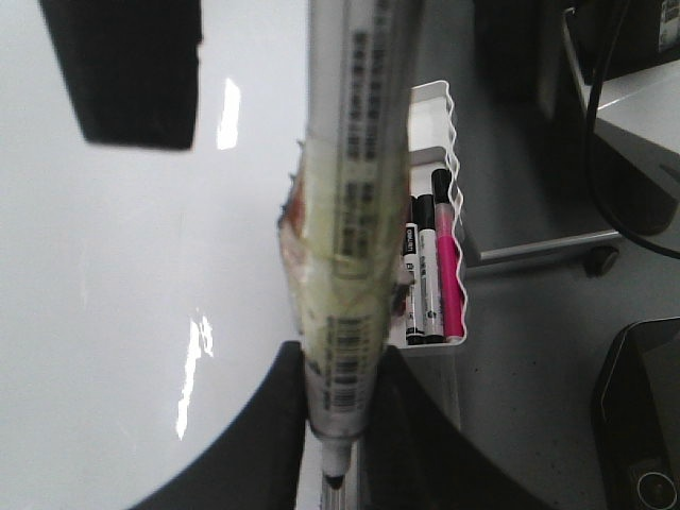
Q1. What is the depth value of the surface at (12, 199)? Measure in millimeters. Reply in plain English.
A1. The distance between the lens and the surface at (12, 199) is 250 millimetres.

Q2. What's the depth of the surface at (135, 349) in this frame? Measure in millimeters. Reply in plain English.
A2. Looking through the camera, the surface at (135, 349) is about 244 millimetres away.

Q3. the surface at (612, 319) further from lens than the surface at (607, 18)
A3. yep

